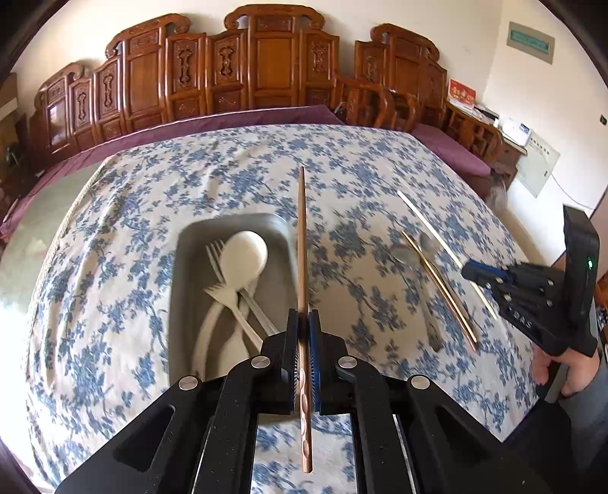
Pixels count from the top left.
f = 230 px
* **range delta the surface at (409, 159) minus the surface at (437, 383):** 32.5 cm
* **distance camera to the surface at (234, 139):** 50.1 cm
* **the surface at (432, 107) → the surface at (477, 107) length:** 46.8 cm
* **spatial distance the surface at (437, 383) to the surface at (210, 98):** 135.7 cm
* **depth of the surface at (432, 107):** 114.4 cm
* **the surface at (207, 227) depth (from camera):** 24.8 cm
* **deeper object, the surface at (477, 107) vs the surface at (210, 98):** the surface at (477, 107)
